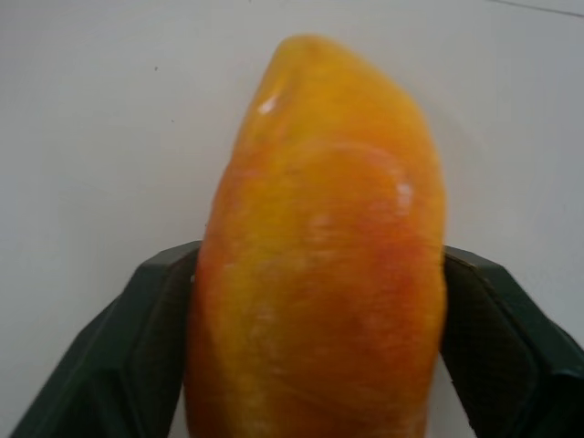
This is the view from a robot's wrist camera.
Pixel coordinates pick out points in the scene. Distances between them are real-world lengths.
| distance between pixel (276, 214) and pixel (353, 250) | 1.5 cm |
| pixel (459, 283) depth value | 7.3 cm |
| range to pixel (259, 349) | 6.1 cm |
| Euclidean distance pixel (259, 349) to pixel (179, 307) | 1.9 cm |
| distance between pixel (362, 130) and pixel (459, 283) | 3.7 cm |
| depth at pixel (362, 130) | 7.0 cm |
